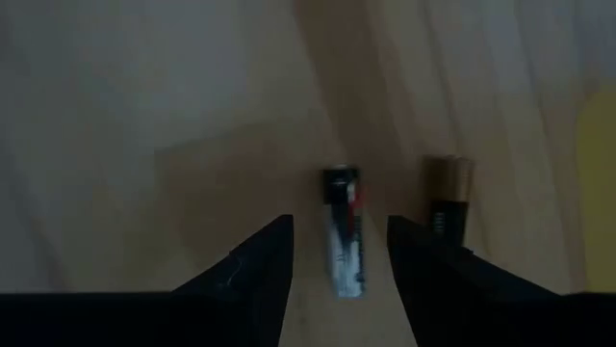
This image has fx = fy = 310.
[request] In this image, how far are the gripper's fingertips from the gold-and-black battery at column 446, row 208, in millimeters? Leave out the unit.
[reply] 45
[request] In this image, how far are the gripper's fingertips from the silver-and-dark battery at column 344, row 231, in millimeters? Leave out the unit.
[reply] 11
